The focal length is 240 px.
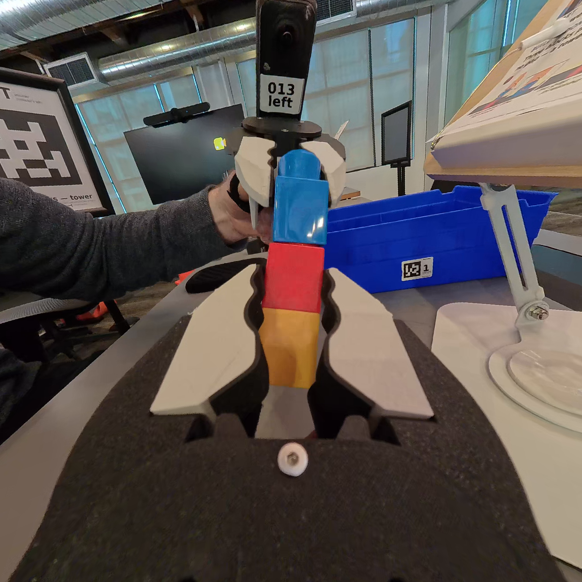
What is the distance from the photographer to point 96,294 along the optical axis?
0.347 metres

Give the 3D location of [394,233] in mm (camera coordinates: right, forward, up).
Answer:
(131, 309, 73)

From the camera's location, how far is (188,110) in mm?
3150

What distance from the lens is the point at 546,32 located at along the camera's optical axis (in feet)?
0.538

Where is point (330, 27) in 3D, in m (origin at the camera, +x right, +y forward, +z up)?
(0.562, 3.471, 3.747)

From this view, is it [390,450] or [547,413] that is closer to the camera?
[390,450]

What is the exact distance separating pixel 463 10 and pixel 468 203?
501.1cm

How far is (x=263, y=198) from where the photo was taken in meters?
0.148

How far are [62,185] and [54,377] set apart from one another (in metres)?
0.508

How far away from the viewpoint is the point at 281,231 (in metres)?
0.132

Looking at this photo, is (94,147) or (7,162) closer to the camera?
(7,162)

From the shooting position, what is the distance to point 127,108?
4.376 meters

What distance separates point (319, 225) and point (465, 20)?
5.798 meters

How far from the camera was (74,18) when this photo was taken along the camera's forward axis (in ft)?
8.213

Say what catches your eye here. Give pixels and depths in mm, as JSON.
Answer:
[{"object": "grey table", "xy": [94, 371], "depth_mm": 315}, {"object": "three-block tower", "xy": [294, 283], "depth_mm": 131}]

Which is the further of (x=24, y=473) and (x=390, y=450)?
(x=24, y=473)

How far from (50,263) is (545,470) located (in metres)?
0.485

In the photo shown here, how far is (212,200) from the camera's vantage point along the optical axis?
29.6 centimetres
